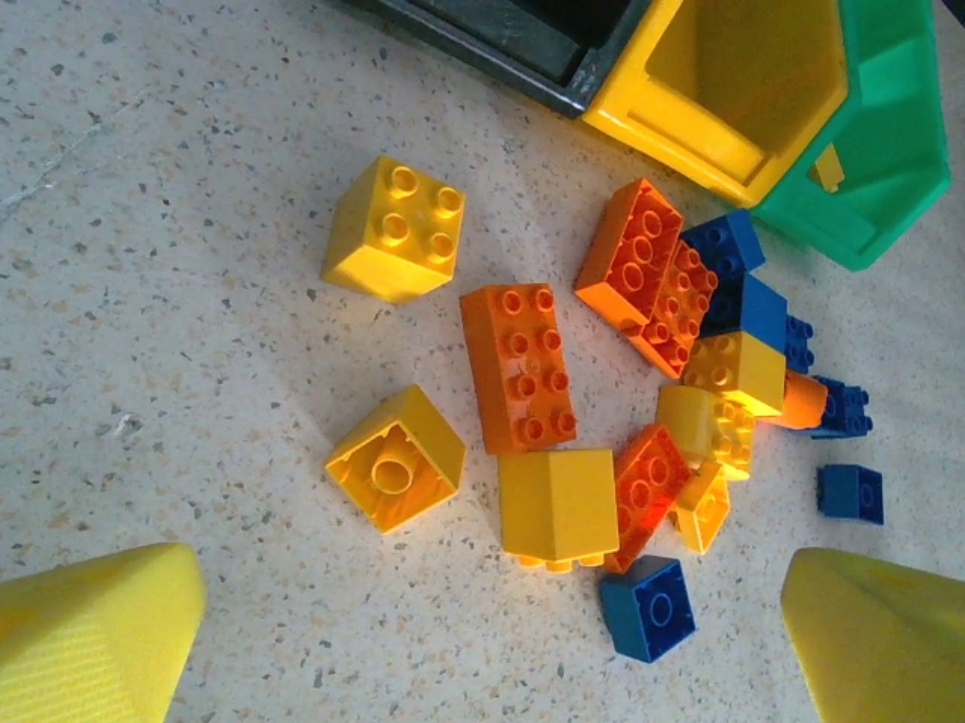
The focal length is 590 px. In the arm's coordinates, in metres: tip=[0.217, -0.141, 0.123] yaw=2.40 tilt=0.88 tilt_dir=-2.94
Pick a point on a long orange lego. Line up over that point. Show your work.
Long orange lego: at (520, 366)
Going straight down, the gripper lands at: (283, 527)
Error right in the image ≈ 0.078 m
Error up in the image ≈ 0.058 m
Image right, in the arm's axes = (cos(yaw), sin(yaw)) = (cos(2.40), sin(2.40)) = (-0.737, 0.675)
Image up, in the arm's axes = (-sin(yaw), cos(yaw)) = (-0.675, -0.737)
Move = error right · image right + error up · image up = 0.078 · (-0.737, 0.675) + 0.058 · (-0.675, -0.737) = (-0.097, 0.010) m
Target = tip + move = (0.217, -0.141) + (-0.097, 0.010) = (0.120, -0.131) m
Distance to move = √((-0.097)² + 0.010²) = 0.098 m
Lined up before moving (within 0.02 m)? 0.098 ≥ 0.02, so no
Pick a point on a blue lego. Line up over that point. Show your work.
Blue lego: at (649, 607)
Going straight down, the gripper lands at: (283, 527)
Error right in the image ≈ 0.142 m
Error up in the image ≈ -0.035 m
Image right, in the arm's axes = (cos(yaw), sin(yaw)) = (cos(2.40), sin(2.40)) = (-0.737, 0.675)
Image up, in the arm's axes = (-sin(yaw), cos(yaw)) = (-0.675, -0.737)
Move = error right · image right + error up · image up = 0.142 · (-0.737, 0.675) + (-0.035) · (-0.675, -0.737) = (-0.081, 0.122) m
Target = tip + move = (0.217, -0.141) + (-0.081, 0.122) = (0.136, -0.019) m
Distance to move = √((-0.081)² + 0.122²) = 0.146 m
Lined up before moving (within 0.02 m)? 0.146 ≥ 0.02, so no
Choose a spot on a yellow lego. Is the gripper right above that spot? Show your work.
Yellow lego: at (558, 505)
Going straight down, the gripper lands at: (283, 527)
Error right in the image ≈ 0.086 m
Error up in the image ≈ 0.007 m
Image right, in the arm's axes = (cos(yaw), sin(yaw)) = (cos(2.40), sin(2.40)) = (-0.737, 0.675)
Image up, in the arm's axes = (-sin(yaw), cos(yaw)) = (-0.675, -0.737)
Move = error right · image right + error up · image up = 0.086 · (-0.737, 0.675) + 0.007 · (-0.675, -0.737) = (-0.068, 0.053) m
Target = tip + move = (0.217, -0.141) + (-0.068, 0.053) = (0.149, -0.088) m
Distance to move = √((-0.068)² + 0.053²) = 0.086 m
Lined up (within 0.02 m)? 0.086 ≥ 0.02, so no
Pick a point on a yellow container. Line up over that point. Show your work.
Yellow container: at (724, 83)
Going straight down, the gripper lands at: (283, 527)
Error right in the image ≈ 0.217 m
Error up in the image ≈ 0.235 m
Image right, in the arm's axes = (cos(yaw), sin(yaw)) = (cos(2.40), sin(2.40)) = (-0.737, 0.675)
Image up, in the arm's axes = (-sin(yaw), cos(yaw)) = (-0.675, -0.737)
Move = error right · image right + error up · image up = 0.217 · (-0.737, 0.675) + 0.235 · (-0.675, -0.737) = (-0.319, -0.027) m
Target = tip + move = (0.217, -0.141) + (-0.319, -0.027) = (-0.102, -0.168) m
Distance to move = √((-0.319)² + (-0.027)²) = 0.320 m
Lined up before moving (within 0.02 m)? 0.320 ≥ 0.02, so no
